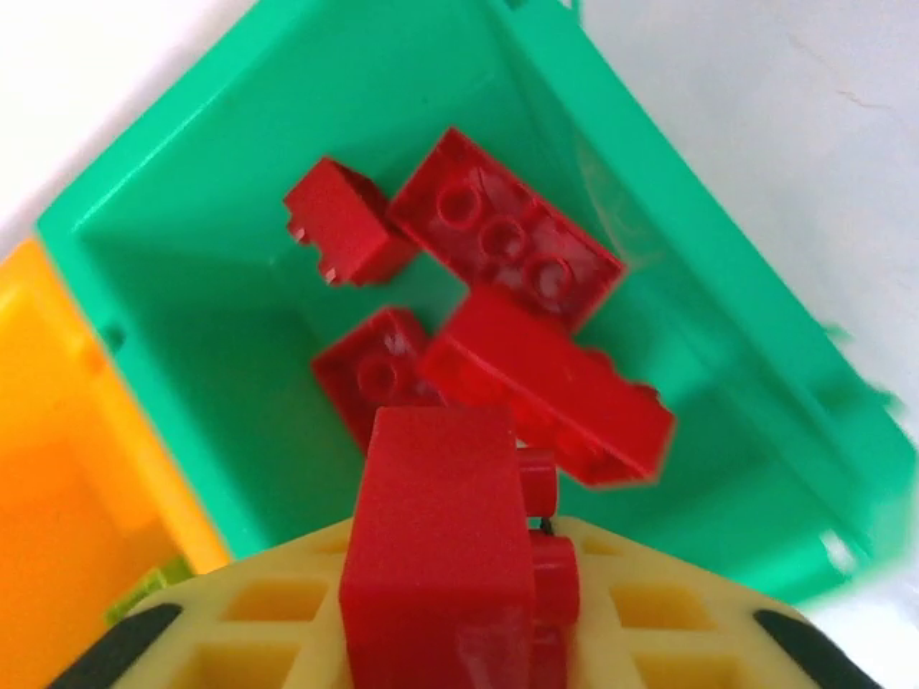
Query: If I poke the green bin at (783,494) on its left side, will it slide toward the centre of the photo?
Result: no
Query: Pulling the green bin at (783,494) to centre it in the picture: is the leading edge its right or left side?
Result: left
